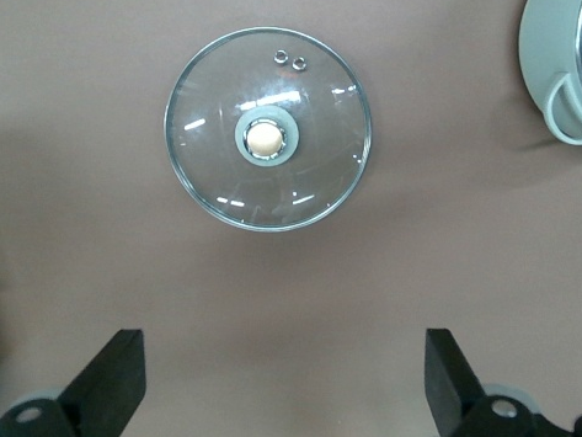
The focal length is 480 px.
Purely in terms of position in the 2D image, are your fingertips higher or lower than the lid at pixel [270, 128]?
Lower
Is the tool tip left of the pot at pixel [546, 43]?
Yes
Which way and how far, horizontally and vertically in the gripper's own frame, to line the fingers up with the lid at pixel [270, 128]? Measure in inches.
Left: 1.5in / up: 2.5in
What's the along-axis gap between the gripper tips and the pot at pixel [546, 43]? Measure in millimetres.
Approx. 316mm
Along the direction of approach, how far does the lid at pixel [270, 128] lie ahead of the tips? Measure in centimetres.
Approx. 34.8cm
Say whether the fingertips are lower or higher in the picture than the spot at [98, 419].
Higher
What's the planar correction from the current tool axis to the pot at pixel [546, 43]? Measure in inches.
Right: 9.3in / up: 5.8in
